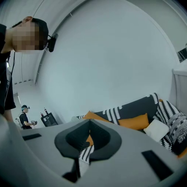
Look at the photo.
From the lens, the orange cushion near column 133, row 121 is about 56.1 cm away.
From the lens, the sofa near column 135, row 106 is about 61.8 cm away.
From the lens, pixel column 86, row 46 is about 70.6 cm away.
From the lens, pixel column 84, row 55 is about 76.8 cm away.
